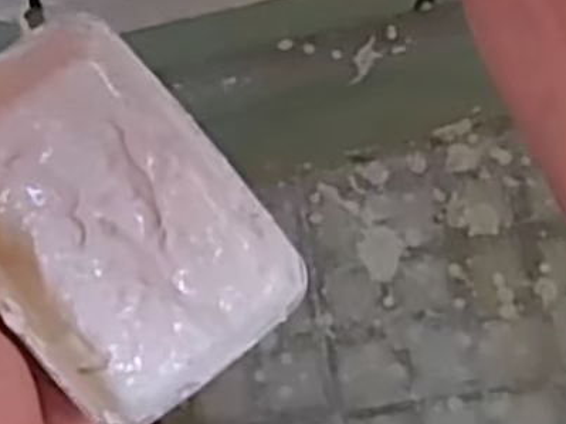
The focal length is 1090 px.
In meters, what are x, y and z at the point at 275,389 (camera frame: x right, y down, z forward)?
(-0.010, 0.233, 1.434)

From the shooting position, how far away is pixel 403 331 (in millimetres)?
1453

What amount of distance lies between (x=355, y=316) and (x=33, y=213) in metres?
0.990

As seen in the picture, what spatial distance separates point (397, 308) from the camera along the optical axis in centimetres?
145.6

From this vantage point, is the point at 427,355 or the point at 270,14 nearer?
the point at 270,14

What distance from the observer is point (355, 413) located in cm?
143.4

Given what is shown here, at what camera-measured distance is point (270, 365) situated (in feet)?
4.722

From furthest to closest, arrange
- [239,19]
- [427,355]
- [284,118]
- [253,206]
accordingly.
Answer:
[427,355] → [284,118] → [239,19] → [253,206]

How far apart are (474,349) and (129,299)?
1026 mm

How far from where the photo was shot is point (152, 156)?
50.0 centimetres

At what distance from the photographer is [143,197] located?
0.495 meters

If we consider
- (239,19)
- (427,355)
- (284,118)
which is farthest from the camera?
(427,355)

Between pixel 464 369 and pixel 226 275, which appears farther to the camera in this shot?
pixel 464 369

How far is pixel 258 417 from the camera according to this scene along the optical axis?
142.7 cm

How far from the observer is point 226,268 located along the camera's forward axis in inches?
19.60

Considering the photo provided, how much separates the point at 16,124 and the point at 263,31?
1.641ft

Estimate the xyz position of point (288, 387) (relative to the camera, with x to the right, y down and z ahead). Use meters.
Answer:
(0.007, 0.231, 1.434)

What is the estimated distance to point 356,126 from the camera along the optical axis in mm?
1177

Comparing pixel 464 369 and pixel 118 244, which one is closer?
pixel 118 244

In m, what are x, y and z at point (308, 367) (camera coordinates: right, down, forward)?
(0.033, 0.205, 1.439)

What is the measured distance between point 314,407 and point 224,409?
0.117 meters

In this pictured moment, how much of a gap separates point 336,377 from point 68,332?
984 mm

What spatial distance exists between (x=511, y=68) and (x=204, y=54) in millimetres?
642
